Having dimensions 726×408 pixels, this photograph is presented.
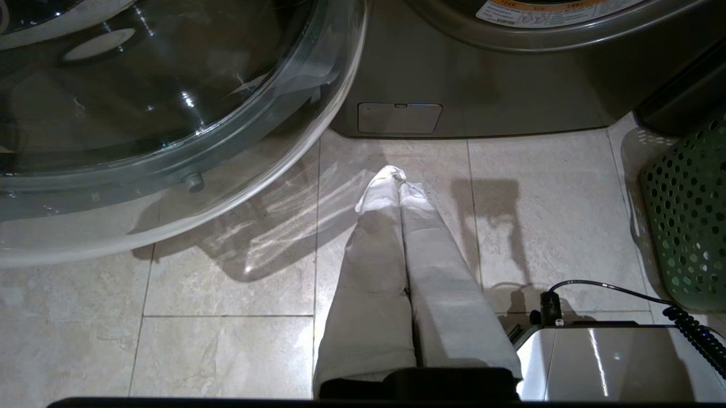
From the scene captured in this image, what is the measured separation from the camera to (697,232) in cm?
64.5

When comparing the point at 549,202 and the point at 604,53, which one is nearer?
the point at 604,53

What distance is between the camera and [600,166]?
32.39 inches

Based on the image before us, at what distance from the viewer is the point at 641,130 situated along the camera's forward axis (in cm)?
85.0

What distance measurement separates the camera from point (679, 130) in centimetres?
81.9

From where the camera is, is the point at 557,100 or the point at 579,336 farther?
the point at 557,100

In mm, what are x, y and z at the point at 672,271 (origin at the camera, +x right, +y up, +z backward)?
(598, -122, -698)

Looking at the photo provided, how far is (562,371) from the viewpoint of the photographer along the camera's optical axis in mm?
458

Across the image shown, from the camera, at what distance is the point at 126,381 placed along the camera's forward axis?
68.3cm

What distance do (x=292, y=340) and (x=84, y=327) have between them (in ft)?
1.339

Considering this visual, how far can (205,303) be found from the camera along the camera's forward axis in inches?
28.64

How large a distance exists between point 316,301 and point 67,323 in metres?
0.489

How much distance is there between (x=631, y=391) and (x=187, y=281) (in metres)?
0.747

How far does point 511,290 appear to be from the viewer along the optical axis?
29.03 inches

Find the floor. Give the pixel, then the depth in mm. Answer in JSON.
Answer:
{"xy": [227, 340], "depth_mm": 706}

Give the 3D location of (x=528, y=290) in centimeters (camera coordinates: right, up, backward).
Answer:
(33.6, -16.7, -73.7)

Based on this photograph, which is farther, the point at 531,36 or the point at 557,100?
the point at 557,100

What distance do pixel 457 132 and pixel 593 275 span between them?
406 mm
